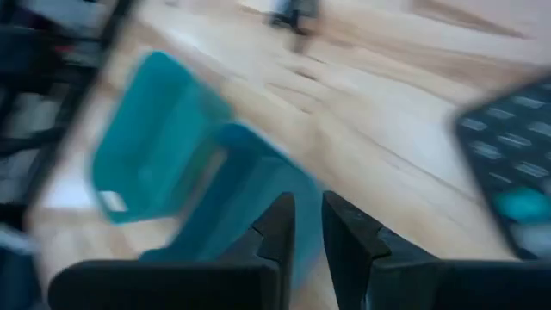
[INFO] the black calculator located at (504, 128) horizontal side vs hand: right
[INFO] fingertips to the black calculator located at (504, 128) along approach axis (cm): 10
